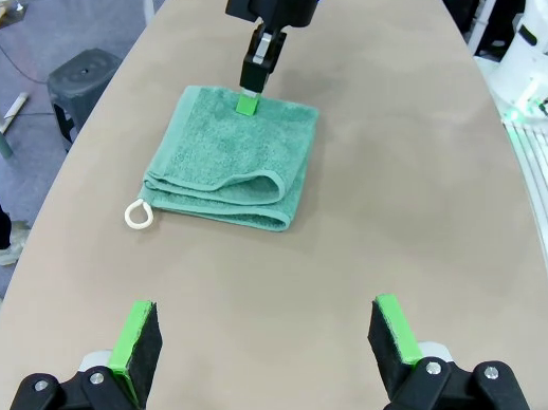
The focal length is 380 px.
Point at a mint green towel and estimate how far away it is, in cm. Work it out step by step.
Position in the image: (226, 166)
Edges: (162, 142), (305, 172)
Apparent size = √((305 − 162)² + (172 − 142)²) = 146 px
True size ≈ 17.1 cm
Distance = focal length × true size ÷ apparent size = 380 × 17.1 ÷ 146 = 44.5 cm
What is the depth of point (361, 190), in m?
0.415
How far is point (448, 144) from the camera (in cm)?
46.5
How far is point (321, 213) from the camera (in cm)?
39.5
